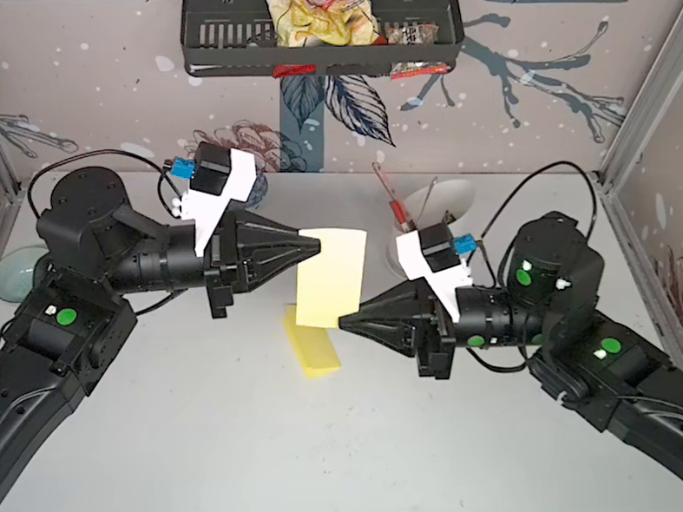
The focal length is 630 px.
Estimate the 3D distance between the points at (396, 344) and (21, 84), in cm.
85.7
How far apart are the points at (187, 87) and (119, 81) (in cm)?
12.0
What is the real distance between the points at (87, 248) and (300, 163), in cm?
81.9
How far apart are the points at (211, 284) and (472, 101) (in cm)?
83.5
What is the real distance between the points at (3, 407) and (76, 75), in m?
0.774
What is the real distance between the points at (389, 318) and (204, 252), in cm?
18.7
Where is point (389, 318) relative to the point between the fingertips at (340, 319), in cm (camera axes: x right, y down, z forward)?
4.2, -0.5, -3.0
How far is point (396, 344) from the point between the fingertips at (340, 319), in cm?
5.9
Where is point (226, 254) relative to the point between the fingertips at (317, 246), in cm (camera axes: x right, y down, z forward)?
-7.7, 0.5, -4.8
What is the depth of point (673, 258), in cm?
109.8
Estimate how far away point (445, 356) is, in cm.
57.2
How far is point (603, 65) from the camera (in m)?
1.120
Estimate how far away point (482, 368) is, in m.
0.649
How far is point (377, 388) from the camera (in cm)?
96.3
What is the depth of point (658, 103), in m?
1.116
